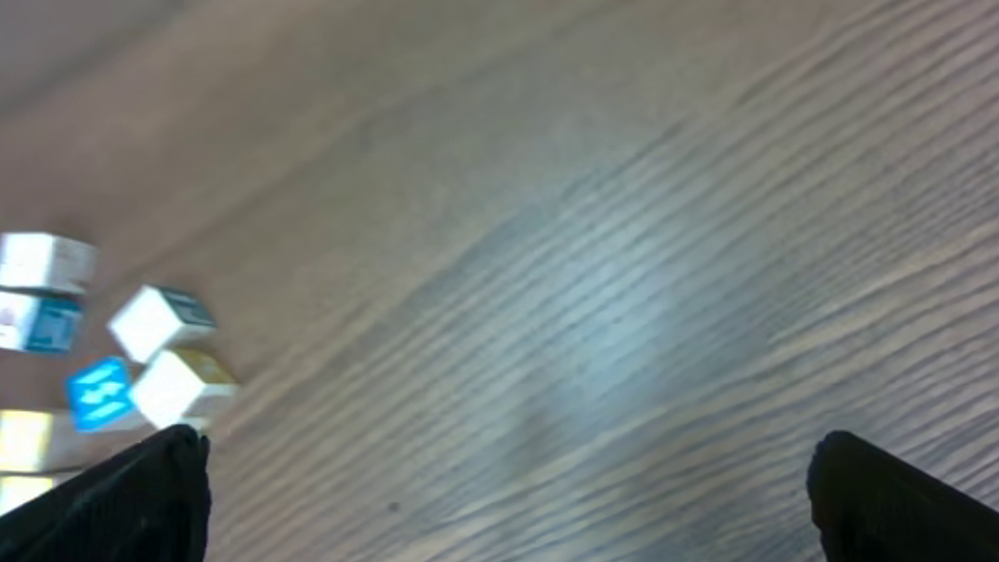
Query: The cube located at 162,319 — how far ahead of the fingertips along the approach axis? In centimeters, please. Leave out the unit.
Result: 19.7
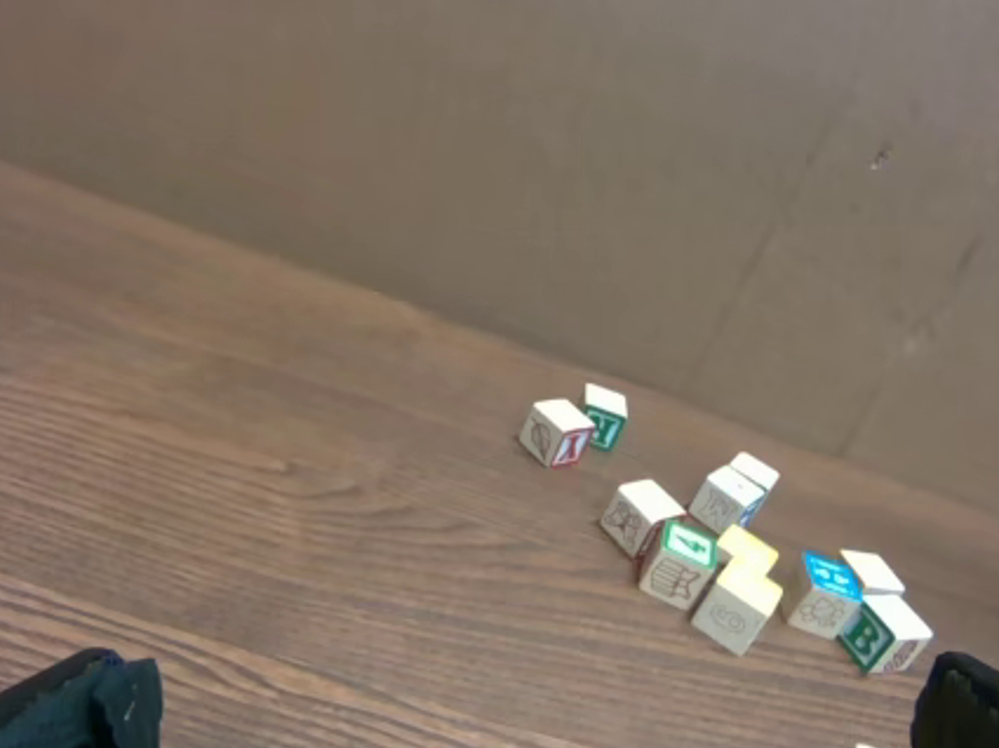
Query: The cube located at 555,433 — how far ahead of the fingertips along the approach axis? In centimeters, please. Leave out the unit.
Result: 34.8
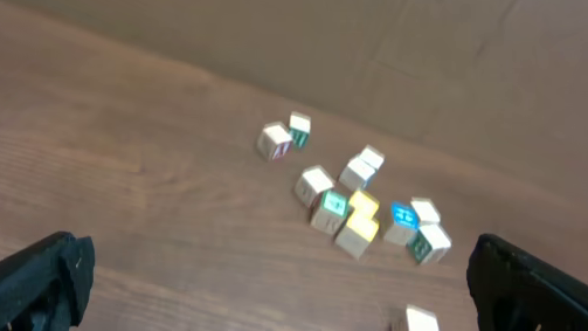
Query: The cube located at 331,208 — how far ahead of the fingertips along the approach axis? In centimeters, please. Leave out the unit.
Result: 25.4
